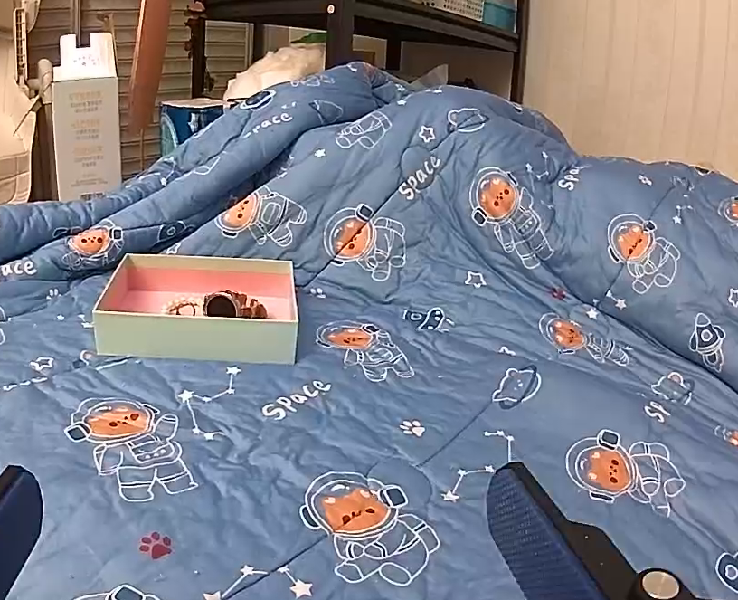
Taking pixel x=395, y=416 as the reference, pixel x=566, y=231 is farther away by 20.0 cm.
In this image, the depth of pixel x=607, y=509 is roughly 38.9 cm.
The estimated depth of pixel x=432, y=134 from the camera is 70.6 cm.
